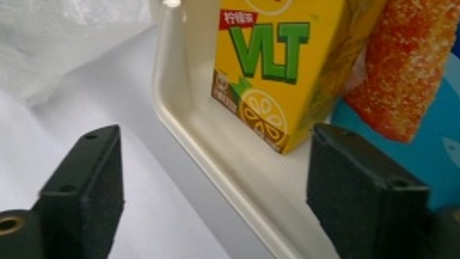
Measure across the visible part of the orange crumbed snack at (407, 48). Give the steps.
Real size ~ 3.5 cm
Endpoints: (370, 37), (445, 61)
Size in pixels = sqrt((445 - 370)**2 + (61 - 37)**2) = 79 px
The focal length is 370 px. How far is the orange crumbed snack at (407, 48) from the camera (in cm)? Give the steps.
Depth = focal length * real size / size in pixels = 370 * 3.5 / 79 = 16.4 cm
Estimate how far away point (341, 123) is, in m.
0.218
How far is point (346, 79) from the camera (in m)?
0.193
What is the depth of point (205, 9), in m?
0.226
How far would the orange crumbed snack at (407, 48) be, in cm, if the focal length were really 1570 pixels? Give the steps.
Depth = focal length * real size / size in pixels = 1570 * 3.5 / 79 = 69.6 cm
